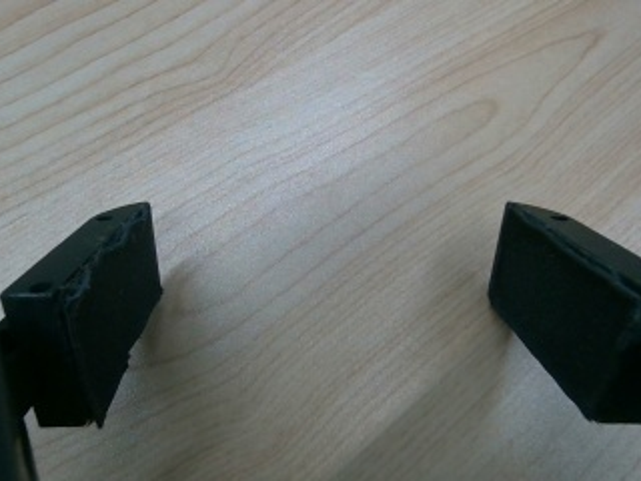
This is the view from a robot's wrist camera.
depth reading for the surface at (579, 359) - 0.07 meters
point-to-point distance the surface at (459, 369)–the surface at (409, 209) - 0.04 meters
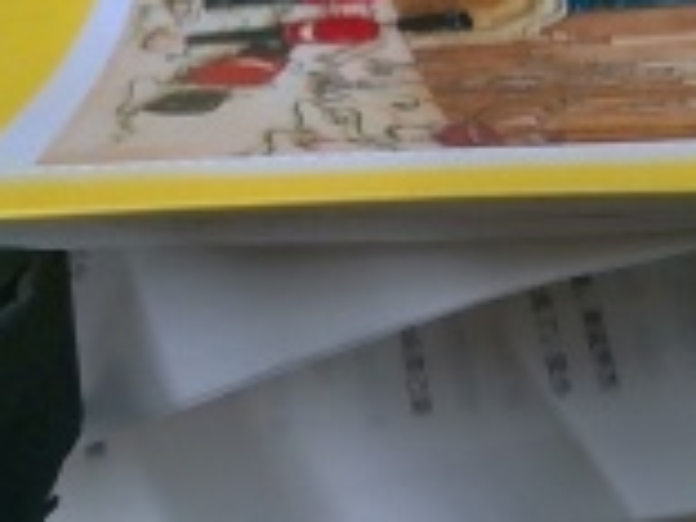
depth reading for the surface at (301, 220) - 0.09 meters
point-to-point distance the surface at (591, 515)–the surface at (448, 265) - 0.06 meters
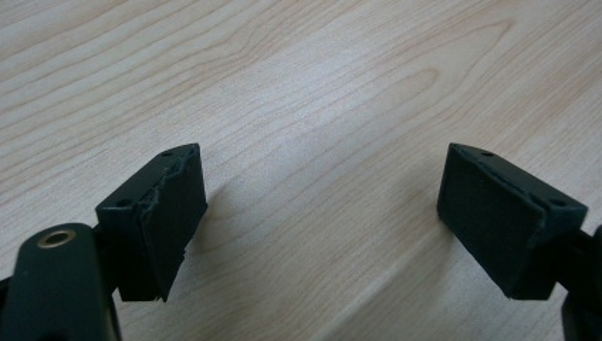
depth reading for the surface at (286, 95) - 0.12 meters
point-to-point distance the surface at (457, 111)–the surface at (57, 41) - 0.17 meters
